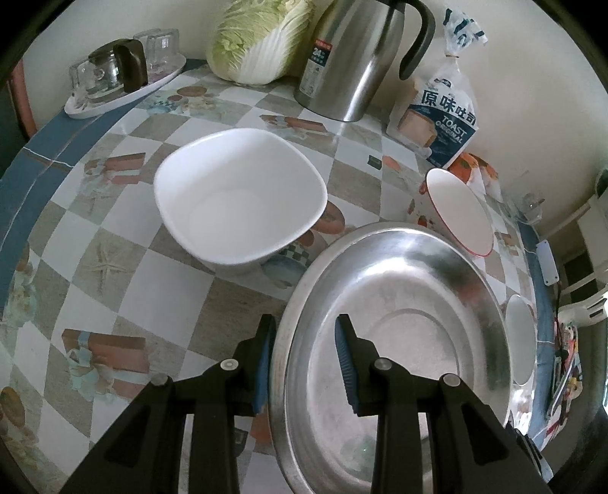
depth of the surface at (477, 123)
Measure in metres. Maybe 0.233 m.
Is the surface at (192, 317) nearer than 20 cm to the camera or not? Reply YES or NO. YES
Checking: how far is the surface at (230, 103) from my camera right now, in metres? Somewhere near 0.268 m.
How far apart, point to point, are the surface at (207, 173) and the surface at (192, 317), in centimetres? Close to 11.4 cm.
